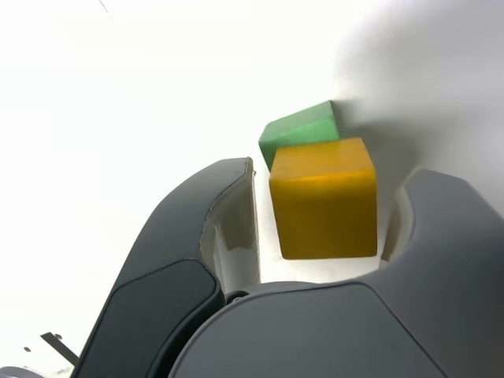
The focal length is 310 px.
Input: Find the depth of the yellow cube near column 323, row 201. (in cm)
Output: 11.6 centimetres
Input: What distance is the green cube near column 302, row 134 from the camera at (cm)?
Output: 15.1 centimetres
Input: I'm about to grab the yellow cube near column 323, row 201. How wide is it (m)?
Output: 0.038 metres
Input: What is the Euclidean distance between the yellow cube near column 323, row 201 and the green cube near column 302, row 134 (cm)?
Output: 4.7 centimetres
